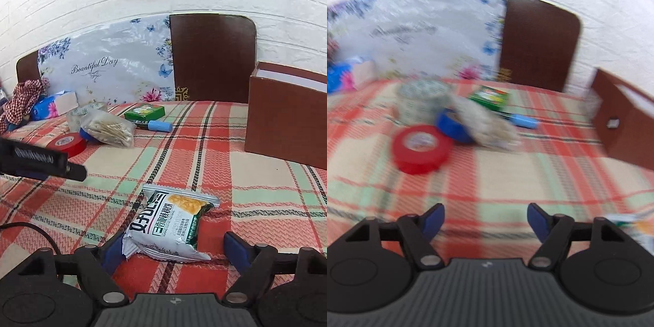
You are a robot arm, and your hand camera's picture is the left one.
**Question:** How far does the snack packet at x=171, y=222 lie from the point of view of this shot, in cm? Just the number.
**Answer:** 13.9

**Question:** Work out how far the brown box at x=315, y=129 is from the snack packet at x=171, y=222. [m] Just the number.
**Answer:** 0.205

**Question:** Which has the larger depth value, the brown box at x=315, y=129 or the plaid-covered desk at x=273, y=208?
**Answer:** brown box

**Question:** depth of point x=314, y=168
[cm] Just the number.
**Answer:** 22.6

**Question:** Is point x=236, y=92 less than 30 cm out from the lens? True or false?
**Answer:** False

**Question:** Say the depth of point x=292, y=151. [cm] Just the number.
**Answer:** 23.4

